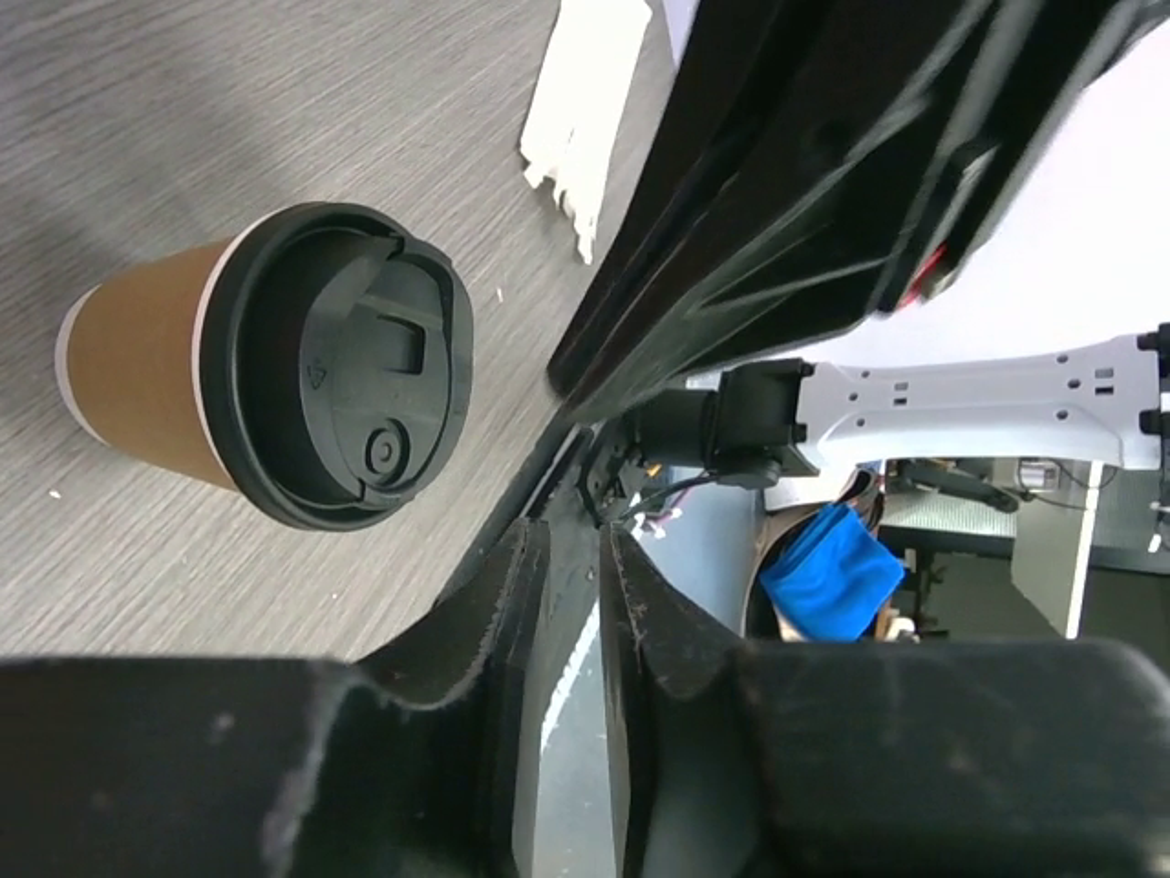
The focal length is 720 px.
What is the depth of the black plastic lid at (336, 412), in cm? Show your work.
True size ≈ 8.3 cm
Endpoints: (336, 205), (336, 529)
Apparent size = 529 − 205 = 324 px
Depth = focal length × true size ÷ apparent size = 720 × 8.3 ÷ 324 = 18.4 cm
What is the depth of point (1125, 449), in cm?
37.5
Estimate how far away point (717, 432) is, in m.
0.520
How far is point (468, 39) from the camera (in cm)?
38.0
